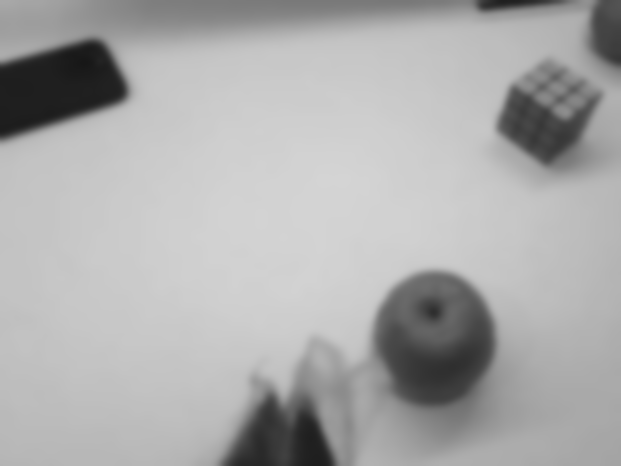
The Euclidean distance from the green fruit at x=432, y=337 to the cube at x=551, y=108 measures 24.0 cm.
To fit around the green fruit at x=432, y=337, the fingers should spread 7.6 cm.
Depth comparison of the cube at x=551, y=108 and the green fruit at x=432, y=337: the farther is the cube.
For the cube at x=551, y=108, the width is 7.6 cm.
